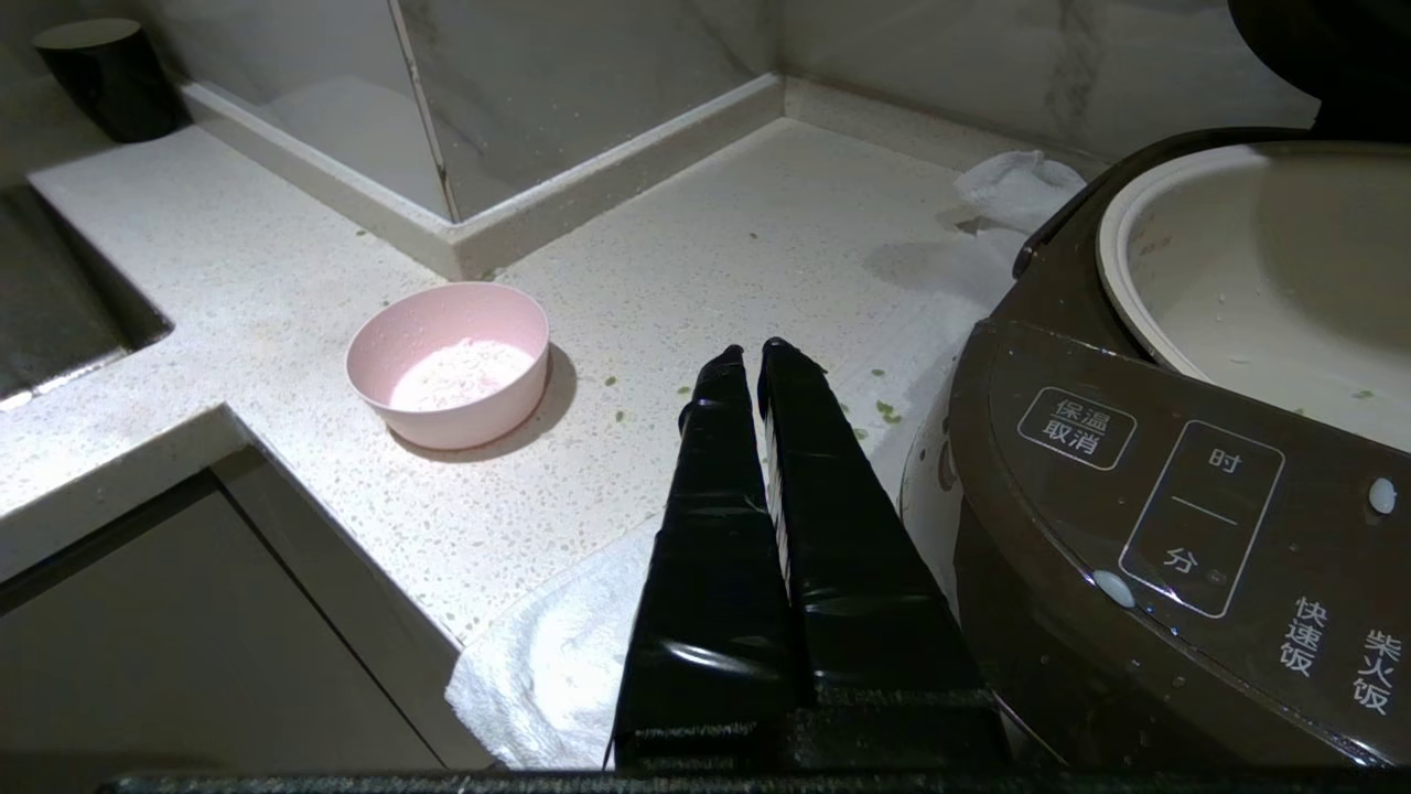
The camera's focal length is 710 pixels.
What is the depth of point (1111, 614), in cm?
13.5
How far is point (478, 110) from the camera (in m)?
0.499
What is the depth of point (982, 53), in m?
0.613
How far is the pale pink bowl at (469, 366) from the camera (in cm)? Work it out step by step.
Real size ≈ 12.2 cm
Endpoints: (346, 366), (547, 366)
Apparent size = 547 − 346 = 201 px
Distance = focal length × real size ÷ apparent size = 710 × 12.2 ÷ 201 = 43.1 cm
